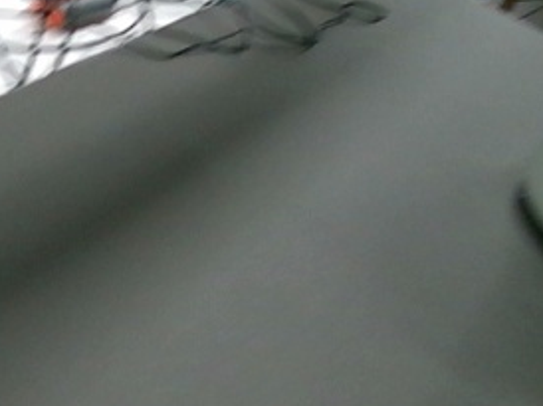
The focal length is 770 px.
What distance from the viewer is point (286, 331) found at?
0.622 metres

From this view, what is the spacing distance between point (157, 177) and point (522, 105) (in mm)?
560

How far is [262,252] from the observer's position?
2.244 ft

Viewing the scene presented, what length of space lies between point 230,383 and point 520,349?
0.275 meters

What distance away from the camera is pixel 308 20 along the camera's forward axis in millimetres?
1070

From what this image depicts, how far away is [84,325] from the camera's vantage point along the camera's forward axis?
0.561 meters

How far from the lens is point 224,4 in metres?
1.032

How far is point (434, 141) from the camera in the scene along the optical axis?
36.16 inches

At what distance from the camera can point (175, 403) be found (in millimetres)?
537

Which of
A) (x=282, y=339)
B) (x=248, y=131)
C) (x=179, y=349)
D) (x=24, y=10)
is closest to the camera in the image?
(x=179, y=349)

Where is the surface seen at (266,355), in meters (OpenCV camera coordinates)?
(-0.005, 0.118, 0.595)

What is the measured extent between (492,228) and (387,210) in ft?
0.379

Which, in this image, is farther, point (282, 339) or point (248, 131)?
point (248, 131)

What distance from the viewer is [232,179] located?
0.752 meters

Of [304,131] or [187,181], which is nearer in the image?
[187,181]

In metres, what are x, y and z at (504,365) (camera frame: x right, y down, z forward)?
(0.194, 0.137, 0.670)

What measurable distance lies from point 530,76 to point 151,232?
0.700 m

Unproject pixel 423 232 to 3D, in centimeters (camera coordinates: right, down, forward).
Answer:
(14.7, 3.0, 77.9)

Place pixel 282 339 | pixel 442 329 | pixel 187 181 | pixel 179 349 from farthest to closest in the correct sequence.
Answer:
1. pixel 187 181
2. pixel 442 329
3. pixel 282 339
4. pixel 179 349

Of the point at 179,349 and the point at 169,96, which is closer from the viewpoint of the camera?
the point at 179,349

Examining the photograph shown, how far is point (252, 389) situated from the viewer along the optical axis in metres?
0.568

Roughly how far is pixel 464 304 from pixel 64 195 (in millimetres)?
371

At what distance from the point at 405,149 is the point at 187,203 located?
29.8 cm
